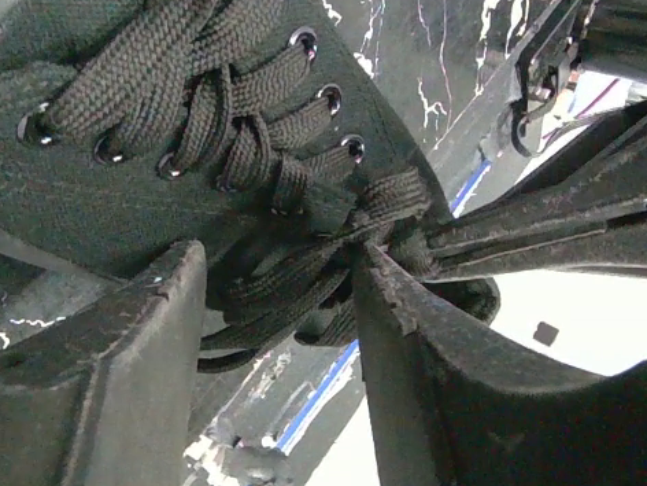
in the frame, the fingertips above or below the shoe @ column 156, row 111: below
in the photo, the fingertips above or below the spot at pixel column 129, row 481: above
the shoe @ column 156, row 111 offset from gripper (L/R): left by 2.0cm
